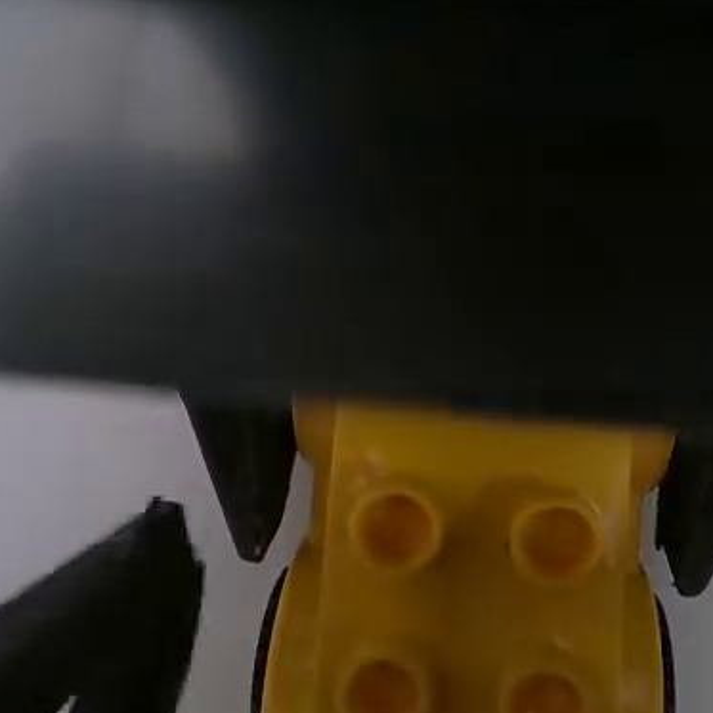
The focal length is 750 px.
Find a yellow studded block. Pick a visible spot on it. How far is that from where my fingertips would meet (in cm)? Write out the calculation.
Where the fingertips would meet: at (471, 545), depth ≈ 9.5 cm
Yellow studded block: at (465, 587), depth ≈ 8.7 cm
Forward = object depth − fingertip depth = 8.7 − 9.5 = -0.8 cm
Right of the fingertips ≈ -0.1 cm
Down from the fingertips ≈ 0.2 cm
Straight-line distance = √(forward² + right² + down²) = √((-0.8)² + (-0.1)² + 0.2²) = 0.8 cm
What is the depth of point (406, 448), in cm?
8.9
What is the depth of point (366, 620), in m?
0.087
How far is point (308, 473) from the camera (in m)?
0.135
